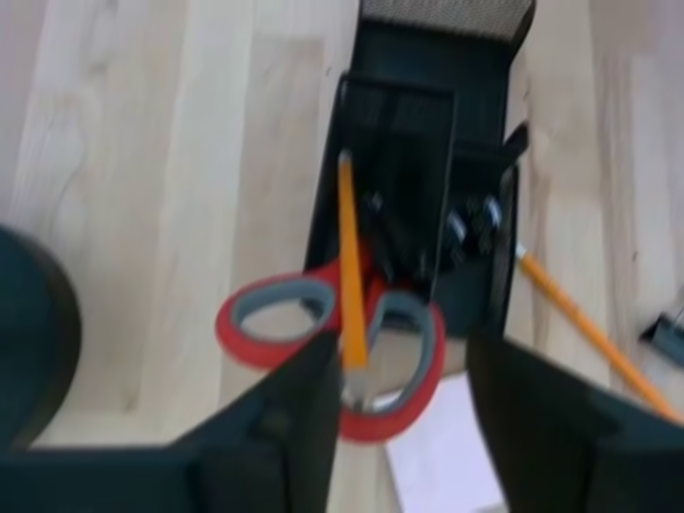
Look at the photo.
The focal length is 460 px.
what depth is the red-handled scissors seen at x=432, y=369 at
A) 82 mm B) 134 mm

B) 134 mm

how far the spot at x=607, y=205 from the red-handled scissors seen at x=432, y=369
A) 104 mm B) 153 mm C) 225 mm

C) 225 mm

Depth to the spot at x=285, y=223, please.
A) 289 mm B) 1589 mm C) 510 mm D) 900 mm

A) 289 mm

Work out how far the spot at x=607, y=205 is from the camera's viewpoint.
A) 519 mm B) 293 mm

B) 293 mm

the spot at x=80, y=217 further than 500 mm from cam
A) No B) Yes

A) No

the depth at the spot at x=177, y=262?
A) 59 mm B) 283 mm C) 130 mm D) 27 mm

B) 283 mm

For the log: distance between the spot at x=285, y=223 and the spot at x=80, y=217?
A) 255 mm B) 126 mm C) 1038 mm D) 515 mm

B) 126 mm

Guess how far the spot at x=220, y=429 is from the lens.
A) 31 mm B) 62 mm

B) 62 mm

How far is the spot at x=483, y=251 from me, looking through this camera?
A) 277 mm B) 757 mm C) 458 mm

A) 277 mm

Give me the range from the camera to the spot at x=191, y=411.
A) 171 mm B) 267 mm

B) 267 mm

